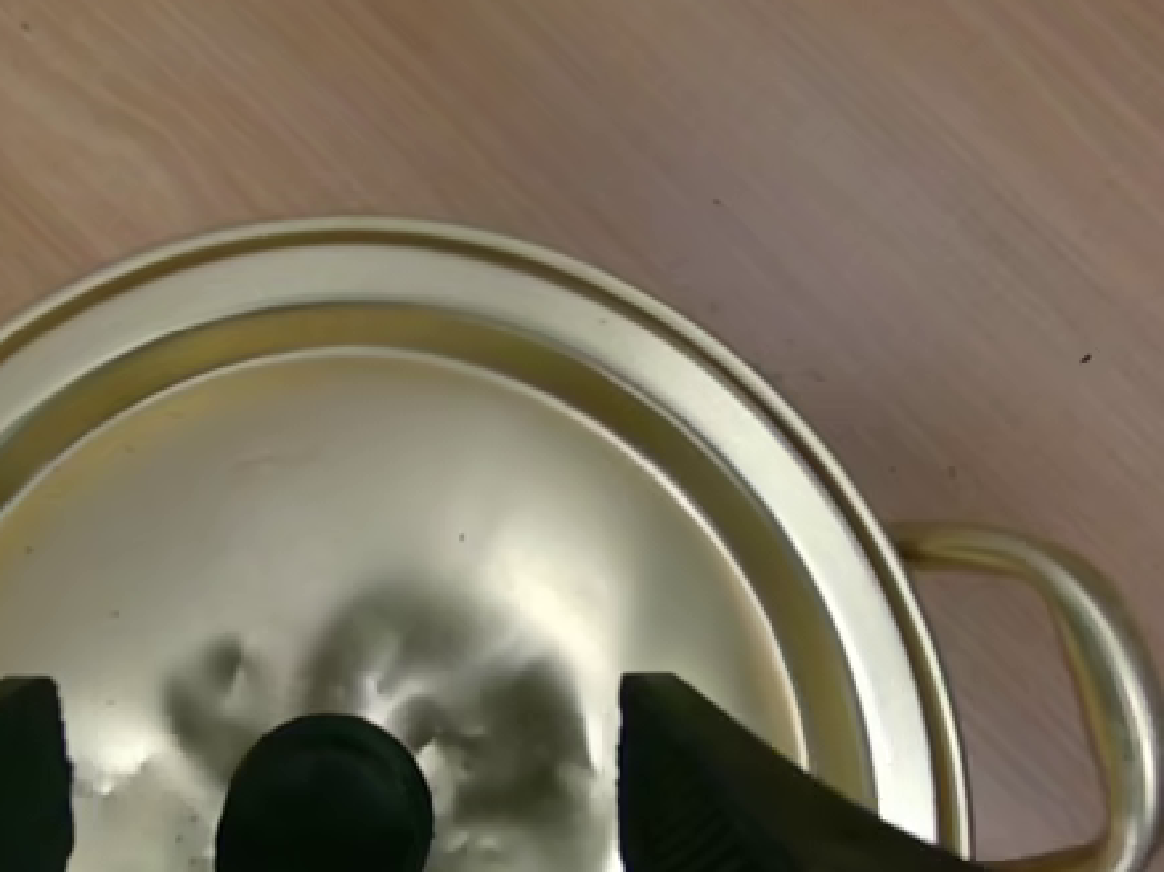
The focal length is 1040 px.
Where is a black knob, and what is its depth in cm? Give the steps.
Location: (324, 836)
Endpoints: (222, 805), (421, 871)
Span in the image = sqrt((421 - 222)**2 + (871 - 805)**2) = 210 px
Real span ~ 2.5 cm
Depth = focal length * real span / span in the image = 1040 * 2.5 / 210 = 12.4 cm
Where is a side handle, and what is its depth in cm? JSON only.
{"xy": [1122, 698], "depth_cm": 13.1}
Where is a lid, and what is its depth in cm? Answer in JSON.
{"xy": [353, 515], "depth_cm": 15.1}
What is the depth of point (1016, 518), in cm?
22.6
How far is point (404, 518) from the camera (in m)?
0.15
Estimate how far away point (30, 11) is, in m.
0.24
